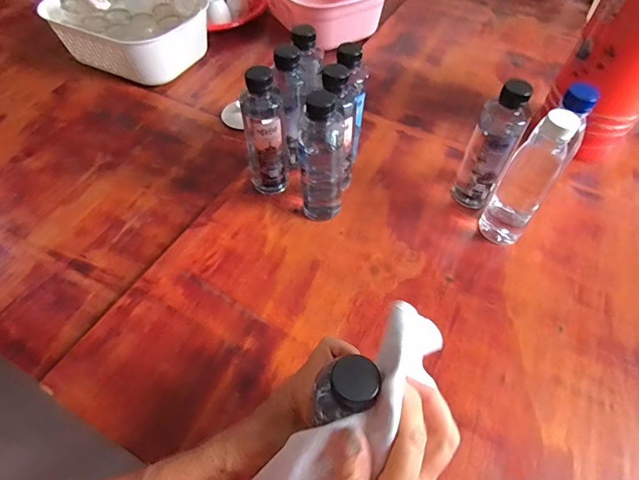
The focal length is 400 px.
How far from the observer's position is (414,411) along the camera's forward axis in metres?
0.25

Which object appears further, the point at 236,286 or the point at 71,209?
the point at 71,209

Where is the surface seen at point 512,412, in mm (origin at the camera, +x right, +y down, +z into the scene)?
(197, 176, 411)

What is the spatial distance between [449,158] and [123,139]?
0.54 metres

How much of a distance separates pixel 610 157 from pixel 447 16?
496 millimetres

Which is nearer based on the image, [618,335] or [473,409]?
[473,409]

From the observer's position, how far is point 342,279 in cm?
50.7

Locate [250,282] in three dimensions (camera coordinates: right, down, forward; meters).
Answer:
(-0.085, 0.053, 0.496)

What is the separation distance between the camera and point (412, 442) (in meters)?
0.24

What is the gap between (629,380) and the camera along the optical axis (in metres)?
0.43

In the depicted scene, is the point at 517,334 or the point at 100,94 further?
the point at 100,94

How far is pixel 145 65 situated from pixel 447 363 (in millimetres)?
685

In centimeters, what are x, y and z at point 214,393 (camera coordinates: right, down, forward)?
(-10.9, 15.9, 41.9)

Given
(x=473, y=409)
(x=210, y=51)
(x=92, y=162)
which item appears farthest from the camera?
(x=210, y=51)

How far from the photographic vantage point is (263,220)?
1.819 ft

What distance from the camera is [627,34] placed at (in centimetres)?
51.2

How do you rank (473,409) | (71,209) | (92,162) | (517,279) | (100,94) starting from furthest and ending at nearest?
(100,94) > (92,162) > (71,209) > (517,279) > (473,409)

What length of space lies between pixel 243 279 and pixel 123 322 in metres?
0.14

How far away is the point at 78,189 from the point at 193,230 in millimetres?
217

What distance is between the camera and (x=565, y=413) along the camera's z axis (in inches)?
16.14

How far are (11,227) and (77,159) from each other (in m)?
0.15

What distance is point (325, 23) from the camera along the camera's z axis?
0.79 m

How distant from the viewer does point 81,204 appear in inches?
23.38
